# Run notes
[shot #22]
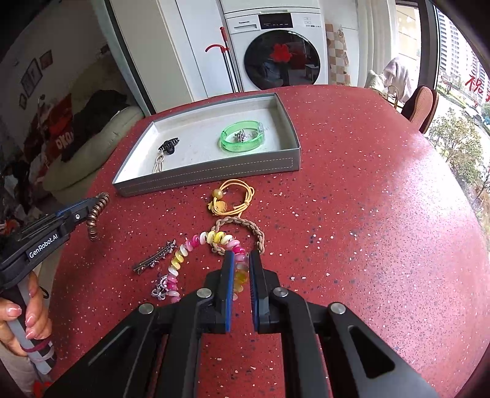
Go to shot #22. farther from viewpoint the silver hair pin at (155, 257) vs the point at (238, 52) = point at (238, 52)
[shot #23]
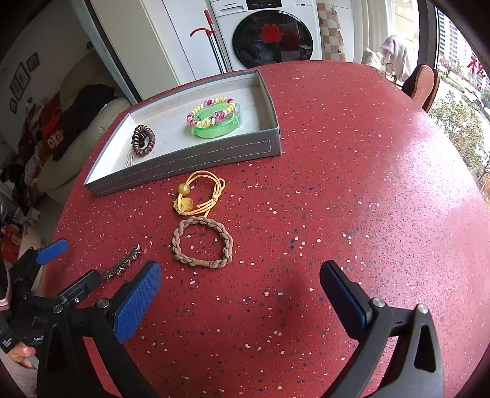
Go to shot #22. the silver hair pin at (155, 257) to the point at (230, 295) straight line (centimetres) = 15.4
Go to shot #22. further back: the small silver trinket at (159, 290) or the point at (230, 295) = small silver trinket at (159, 290)
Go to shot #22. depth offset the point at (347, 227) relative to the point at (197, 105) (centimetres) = -28.4
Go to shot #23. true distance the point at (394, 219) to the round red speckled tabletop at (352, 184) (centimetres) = 5.5
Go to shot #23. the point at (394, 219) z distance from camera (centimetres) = 13.0
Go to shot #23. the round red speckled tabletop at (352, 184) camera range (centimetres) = 15.8
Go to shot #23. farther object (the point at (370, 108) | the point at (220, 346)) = point at (370, 108)
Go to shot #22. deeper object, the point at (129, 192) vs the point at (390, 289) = point at (129, 192)
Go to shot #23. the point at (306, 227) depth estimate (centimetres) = 15.0
